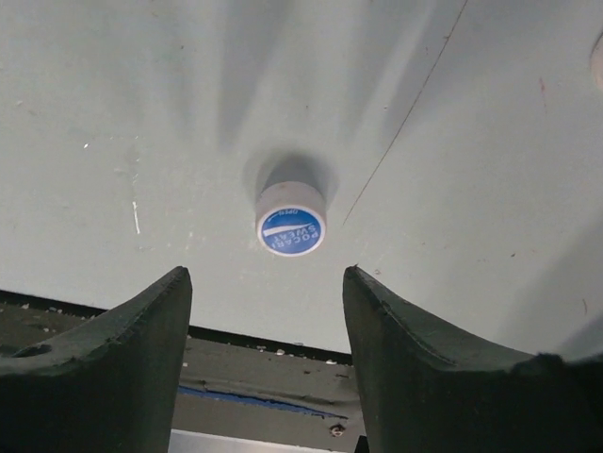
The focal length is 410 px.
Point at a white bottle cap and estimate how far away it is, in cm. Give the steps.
Location: (290, 205)
Edge pixels: (291, 181), (291, 256)
Span in pixels = 256 - 181 = 75 px
Actual span: about 3.2 cm
Distance from the camera = focal length * actual span / span in pixels = 410 * 3.2 / 75 = 17.5 cm
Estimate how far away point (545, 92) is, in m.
0.143
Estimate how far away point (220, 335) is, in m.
0.239
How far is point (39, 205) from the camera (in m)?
0.179
